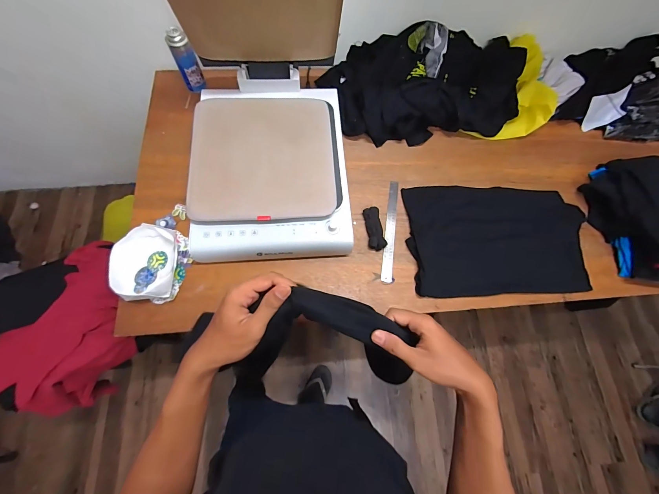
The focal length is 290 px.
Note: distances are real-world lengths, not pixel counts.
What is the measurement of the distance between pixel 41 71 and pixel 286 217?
1.525 metres

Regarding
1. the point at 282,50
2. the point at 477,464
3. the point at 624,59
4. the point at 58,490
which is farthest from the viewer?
the point at 58,490

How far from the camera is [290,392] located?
4.603 feet

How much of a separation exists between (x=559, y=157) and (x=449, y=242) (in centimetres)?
54.8

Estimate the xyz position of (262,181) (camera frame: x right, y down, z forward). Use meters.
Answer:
(-0.185, -0.180, 0.787)

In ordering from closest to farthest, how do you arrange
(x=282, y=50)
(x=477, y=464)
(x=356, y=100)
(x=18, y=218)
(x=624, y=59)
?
(x=477, y=464) < (x=282, y=50) < (x=356, y=100) < (x=624, y=59) < (x=18, y=218)

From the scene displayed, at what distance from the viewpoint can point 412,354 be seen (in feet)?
1.182

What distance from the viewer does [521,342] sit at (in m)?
1.545

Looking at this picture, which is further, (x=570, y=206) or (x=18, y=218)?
(x=18, y=218)

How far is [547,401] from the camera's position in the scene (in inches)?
57.26

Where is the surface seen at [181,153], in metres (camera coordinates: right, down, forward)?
(-0.460, -0.291, 0.888)

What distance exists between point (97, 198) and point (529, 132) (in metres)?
2.195

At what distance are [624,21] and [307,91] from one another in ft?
3.698

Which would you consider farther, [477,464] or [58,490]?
[58,490]

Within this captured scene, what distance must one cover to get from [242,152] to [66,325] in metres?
0.810

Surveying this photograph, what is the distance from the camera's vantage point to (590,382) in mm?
1497

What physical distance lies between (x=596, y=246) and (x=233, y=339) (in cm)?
108.3

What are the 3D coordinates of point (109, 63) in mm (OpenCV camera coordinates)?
(-1142, -954, 1482)

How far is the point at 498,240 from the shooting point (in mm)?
830

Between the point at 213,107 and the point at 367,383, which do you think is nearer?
the point at 213,107

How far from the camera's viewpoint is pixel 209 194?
0.749 meters

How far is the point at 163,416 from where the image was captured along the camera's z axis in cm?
32.2

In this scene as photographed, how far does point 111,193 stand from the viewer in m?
1.708
